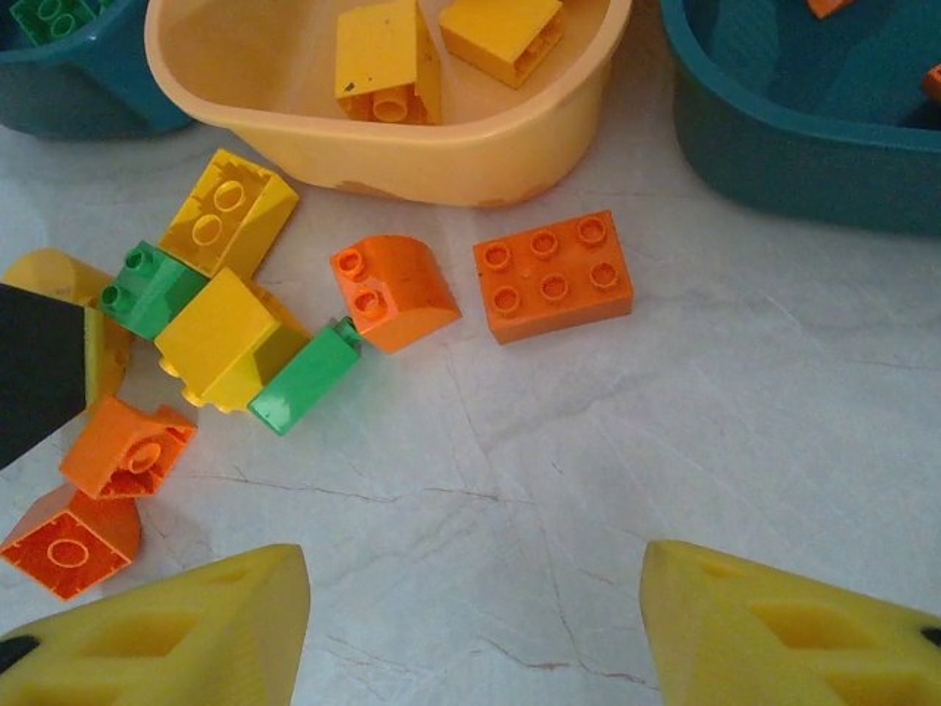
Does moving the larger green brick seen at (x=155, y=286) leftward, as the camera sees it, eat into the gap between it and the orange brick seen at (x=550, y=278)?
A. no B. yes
A
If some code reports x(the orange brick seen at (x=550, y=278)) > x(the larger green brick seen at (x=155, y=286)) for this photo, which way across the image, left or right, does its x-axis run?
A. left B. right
B
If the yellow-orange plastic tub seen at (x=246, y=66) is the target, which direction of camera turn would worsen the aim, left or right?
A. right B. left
A
